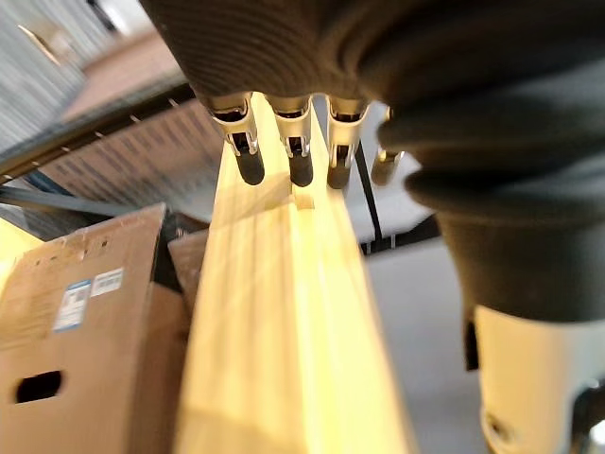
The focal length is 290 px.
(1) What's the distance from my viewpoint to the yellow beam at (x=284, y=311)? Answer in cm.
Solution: 10.1 cm.
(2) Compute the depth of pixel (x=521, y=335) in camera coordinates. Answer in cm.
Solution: 6.2 cm.
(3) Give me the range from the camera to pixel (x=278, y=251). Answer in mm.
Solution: 120 mm.
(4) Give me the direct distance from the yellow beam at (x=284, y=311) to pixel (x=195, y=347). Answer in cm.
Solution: 3.6 cm.
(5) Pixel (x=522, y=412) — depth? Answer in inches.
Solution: 2.8 in.
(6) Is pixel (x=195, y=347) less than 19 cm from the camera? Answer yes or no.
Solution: Yes.
